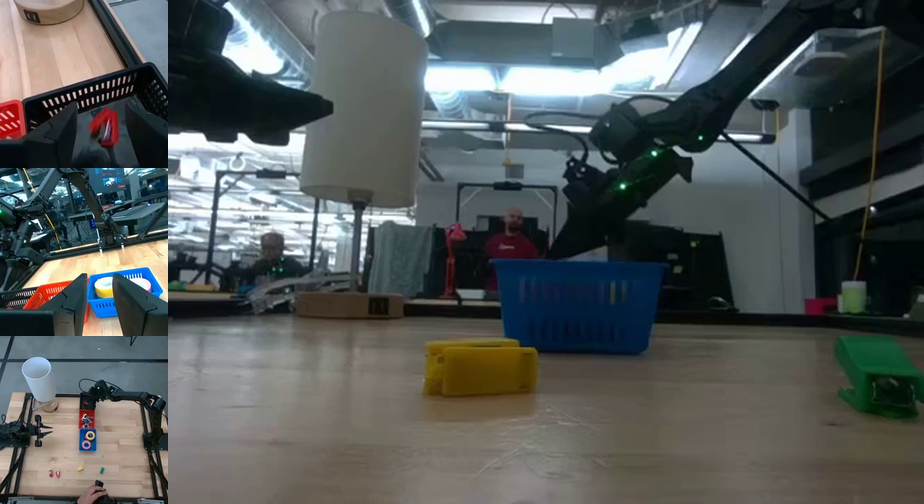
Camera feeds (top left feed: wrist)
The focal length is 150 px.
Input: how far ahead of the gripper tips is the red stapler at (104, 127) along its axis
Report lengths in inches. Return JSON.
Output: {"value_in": 2.5}
